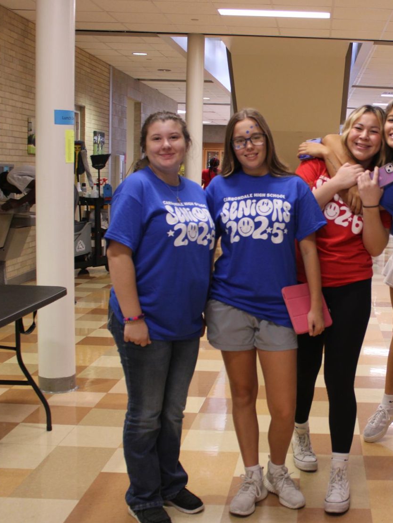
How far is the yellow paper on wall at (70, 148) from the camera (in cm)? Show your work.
Endpoints: (69, 129), (69, 163)
Real size ≈ 20.3 cm
Size in pixels = 163 - 129 = 34 px
Focal length ≈ 640 px
Depth = focal length * real size / size in pixels = 640 * 20.3 / 34 = 382.1 cm
